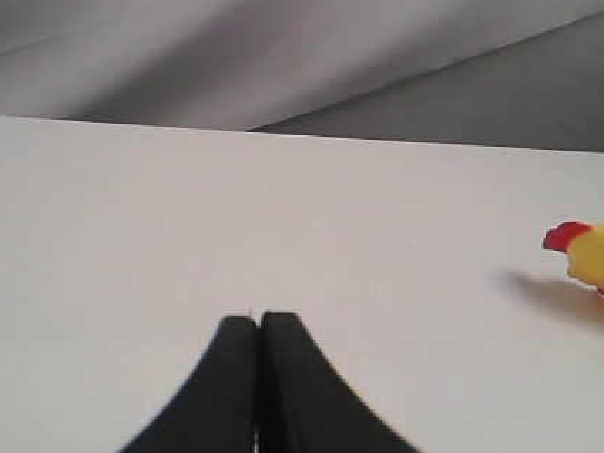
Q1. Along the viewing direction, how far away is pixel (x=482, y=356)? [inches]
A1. roughly 16 in

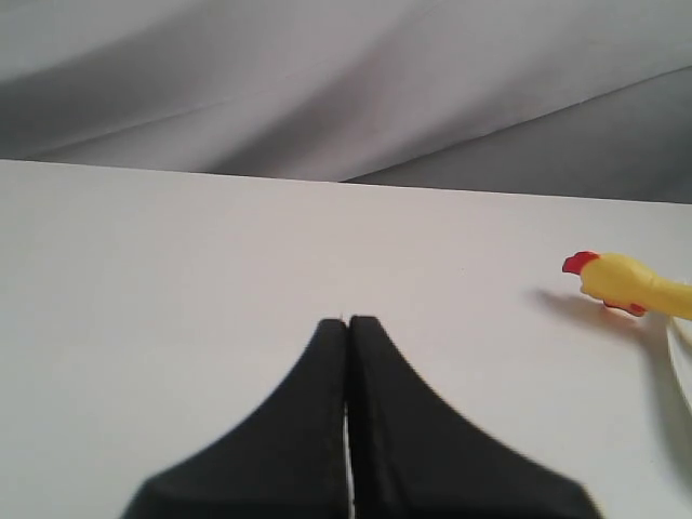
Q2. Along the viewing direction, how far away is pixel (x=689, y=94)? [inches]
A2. roughly 30 in

